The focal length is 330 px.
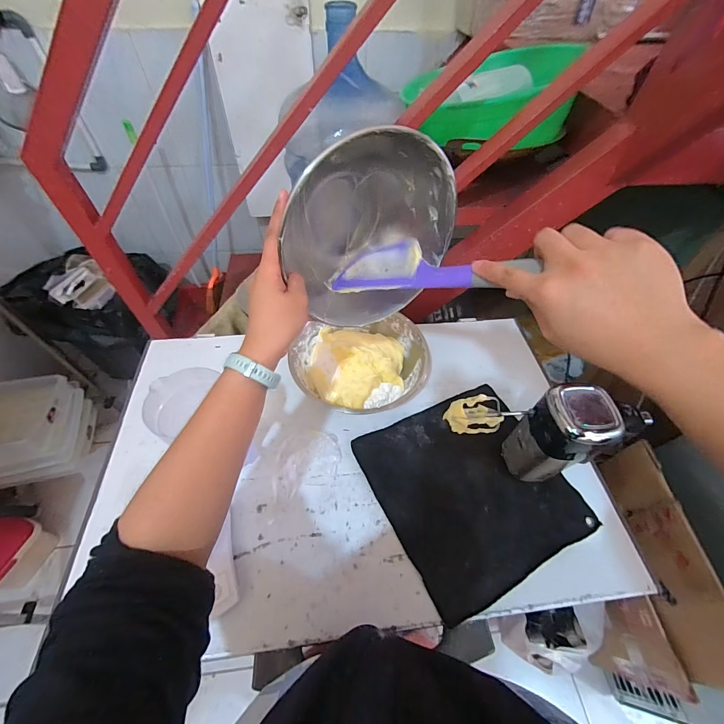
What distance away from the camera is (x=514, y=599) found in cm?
44.7

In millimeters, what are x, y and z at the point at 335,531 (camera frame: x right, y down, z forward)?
(-39, 254, 493)

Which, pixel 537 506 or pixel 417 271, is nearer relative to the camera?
pixel 417 271

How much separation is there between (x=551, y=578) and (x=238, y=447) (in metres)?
0.470

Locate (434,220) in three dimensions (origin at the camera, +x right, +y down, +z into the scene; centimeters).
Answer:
(9.5, -18.4, 42.8)

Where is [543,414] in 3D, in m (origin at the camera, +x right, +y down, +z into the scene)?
(0.245, 0.070, 0.443)

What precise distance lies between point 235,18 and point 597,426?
1425 mm

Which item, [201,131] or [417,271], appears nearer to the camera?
[417,271]

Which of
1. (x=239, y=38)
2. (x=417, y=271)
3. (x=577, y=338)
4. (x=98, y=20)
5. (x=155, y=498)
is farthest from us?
(x=239, y=38)

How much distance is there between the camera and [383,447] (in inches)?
22.54

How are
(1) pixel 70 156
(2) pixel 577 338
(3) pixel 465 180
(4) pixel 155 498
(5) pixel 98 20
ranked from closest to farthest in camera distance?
(2) pixel 577 338 < (4) pixel 155 498 < (5) pixel 98 20 < (3) pixel 465 180 < (1) pixel 70 156

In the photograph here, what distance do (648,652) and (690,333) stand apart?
3.171 ft

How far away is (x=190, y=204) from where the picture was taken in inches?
55.24

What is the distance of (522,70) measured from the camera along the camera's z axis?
74.5 cm

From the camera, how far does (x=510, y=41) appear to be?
0.981 meters

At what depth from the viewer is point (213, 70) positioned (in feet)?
3.510

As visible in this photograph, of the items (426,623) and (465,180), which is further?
(465,180)

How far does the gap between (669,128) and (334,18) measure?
57.6 centimetres

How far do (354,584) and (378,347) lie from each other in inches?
14.70

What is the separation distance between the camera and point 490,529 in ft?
1.626

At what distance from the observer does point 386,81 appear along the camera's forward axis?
3.799 feet

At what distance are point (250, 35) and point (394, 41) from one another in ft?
1.511

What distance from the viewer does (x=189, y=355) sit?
0.672 m
